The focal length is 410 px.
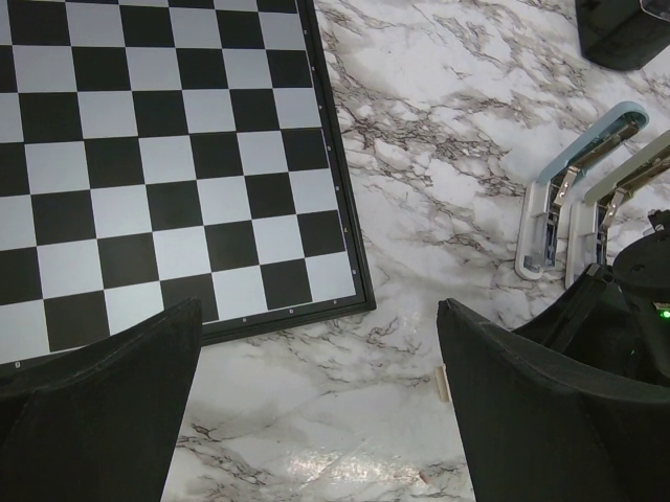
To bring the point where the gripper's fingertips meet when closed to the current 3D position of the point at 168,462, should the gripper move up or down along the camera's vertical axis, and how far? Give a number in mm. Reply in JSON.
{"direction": "down", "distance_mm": 42}

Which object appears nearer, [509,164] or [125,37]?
[125,37]

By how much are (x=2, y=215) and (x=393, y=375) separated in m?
0.31

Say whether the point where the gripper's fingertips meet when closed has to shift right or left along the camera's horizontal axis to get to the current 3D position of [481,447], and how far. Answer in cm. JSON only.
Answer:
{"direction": "right", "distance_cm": 4.4}

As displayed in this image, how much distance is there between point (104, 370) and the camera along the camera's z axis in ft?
0.28

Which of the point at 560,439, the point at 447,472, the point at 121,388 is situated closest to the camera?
the point at 560,439

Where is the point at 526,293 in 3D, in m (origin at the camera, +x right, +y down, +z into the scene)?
(0.188, 0.037, 0.409)

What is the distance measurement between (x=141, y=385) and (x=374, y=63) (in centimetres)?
37.9

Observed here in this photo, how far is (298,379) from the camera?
327mm

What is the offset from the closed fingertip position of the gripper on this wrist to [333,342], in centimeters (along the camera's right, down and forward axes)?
(0.3, 5.3, 19.1)

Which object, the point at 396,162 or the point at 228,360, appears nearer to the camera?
the point at 228,360

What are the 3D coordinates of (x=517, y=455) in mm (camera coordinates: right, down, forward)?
(37, 42, 85)

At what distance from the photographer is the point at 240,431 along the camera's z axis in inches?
12.09

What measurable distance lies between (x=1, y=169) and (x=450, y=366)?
30.7cm

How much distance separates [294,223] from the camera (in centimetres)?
32.4

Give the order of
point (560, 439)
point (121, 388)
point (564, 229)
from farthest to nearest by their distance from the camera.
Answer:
point (564, 229), point (121, 388), point (560, 439)

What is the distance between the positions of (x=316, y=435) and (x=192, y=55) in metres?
0.32

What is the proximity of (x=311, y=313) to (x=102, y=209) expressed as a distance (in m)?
0.17

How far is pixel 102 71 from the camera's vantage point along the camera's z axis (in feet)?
0.98

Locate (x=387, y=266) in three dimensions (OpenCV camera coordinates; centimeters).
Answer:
(4.5, 0.9, 36.6)

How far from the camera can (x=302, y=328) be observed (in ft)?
1.09

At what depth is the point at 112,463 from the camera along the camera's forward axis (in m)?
0.09

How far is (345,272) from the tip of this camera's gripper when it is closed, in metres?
0.18

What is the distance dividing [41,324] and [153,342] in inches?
8.26

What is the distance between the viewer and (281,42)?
34.7 cm

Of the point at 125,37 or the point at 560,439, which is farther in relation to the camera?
the point at 125,37

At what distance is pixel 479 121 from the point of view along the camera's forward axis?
1.399 ft
